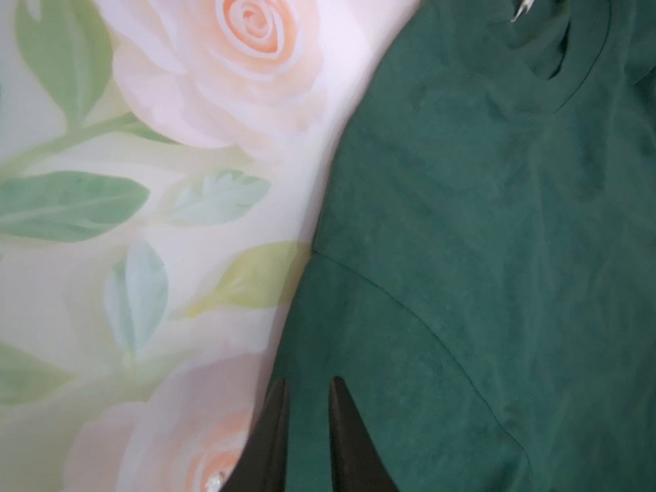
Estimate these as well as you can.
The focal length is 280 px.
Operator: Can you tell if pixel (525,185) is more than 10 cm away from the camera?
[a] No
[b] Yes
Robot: [b] Yes
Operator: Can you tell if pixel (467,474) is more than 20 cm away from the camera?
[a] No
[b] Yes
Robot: [a] No
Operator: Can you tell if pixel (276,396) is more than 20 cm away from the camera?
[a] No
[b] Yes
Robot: [a] No
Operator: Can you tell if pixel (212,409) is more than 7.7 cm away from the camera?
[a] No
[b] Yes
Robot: [b] Yes
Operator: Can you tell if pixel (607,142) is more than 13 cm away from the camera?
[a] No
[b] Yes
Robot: [b] Yes
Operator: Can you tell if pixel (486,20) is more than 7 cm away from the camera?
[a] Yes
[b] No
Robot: [a] Yes
